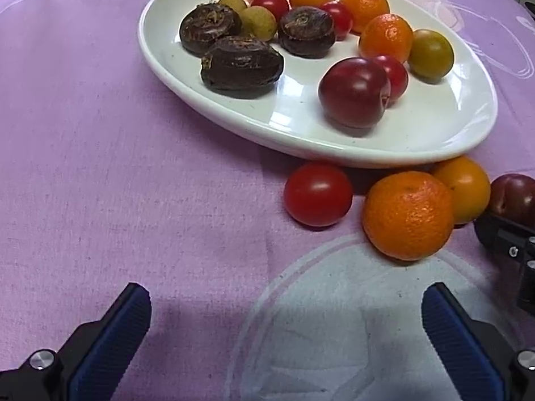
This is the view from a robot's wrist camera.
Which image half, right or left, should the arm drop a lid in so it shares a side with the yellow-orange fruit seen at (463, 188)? right
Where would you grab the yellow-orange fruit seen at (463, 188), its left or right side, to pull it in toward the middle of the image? left
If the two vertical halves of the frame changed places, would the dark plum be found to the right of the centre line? no
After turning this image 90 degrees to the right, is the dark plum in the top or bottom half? bottom
